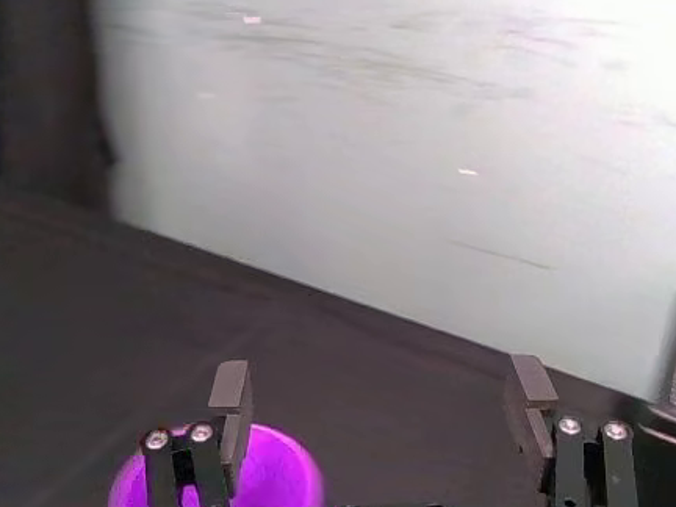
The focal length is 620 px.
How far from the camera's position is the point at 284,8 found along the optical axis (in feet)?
2.483

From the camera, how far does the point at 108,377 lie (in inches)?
16.27

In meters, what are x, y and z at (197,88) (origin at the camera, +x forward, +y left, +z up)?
(0.881, 0.201, 0.238)

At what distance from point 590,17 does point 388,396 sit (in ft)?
1.358

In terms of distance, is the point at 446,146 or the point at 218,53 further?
the point at 218,53

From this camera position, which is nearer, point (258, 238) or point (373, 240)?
point (373, 240)

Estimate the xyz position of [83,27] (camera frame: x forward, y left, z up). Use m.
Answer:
(0.816, 0.341, 0.304)

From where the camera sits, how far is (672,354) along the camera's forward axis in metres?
0.296

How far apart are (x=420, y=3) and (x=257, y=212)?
37.8cm

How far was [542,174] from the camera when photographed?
0.652 m

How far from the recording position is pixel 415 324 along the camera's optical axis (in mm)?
485

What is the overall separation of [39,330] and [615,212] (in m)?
0.540

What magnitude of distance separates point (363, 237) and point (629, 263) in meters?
0.321

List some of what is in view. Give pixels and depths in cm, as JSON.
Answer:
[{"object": "purple cup", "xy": [263, 482], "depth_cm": 24.2}]

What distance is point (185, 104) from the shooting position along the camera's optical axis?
0.906 m

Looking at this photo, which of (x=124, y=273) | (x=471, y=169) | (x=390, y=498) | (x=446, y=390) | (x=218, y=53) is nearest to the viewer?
(x=390, y=498)

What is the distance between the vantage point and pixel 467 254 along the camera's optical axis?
2.409 ft

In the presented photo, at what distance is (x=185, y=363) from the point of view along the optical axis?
429 millimetres
